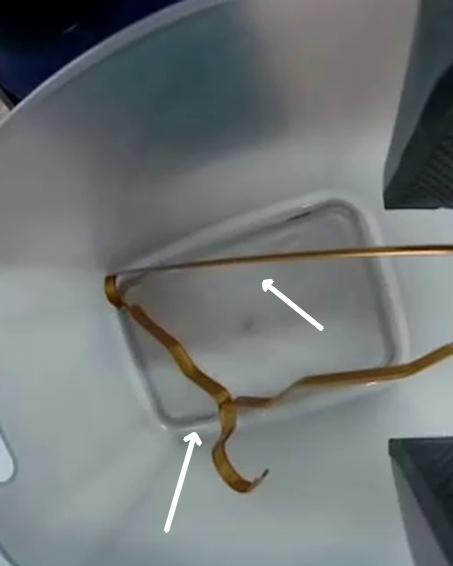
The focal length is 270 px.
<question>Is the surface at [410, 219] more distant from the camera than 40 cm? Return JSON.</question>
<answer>{"estimate": false}</answer>
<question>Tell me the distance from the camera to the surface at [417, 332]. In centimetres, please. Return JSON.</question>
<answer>{"estimate_cm": 25.1}</answer>
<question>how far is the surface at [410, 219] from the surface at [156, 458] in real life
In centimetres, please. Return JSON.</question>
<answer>{"estimate_cm": 39.6}</answer>
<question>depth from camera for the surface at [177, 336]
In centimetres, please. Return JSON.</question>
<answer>{"estimate_cm": 32.1}</answer>
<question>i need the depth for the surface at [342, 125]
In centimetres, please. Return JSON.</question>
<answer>{"estimate_cm": 26.6}</answer>
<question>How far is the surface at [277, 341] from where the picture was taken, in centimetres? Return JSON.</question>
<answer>{"estimate_cm": 29.6}</answer>
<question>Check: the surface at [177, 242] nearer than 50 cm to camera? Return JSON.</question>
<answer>{"estimate": true}</answer>
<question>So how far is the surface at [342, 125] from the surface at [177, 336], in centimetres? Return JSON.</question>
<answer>{"estimate_cm": 30.5}</answer>
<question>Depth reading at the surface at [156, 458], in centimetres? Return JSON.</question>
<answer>{"estimate_cm": 27.9}</answer>
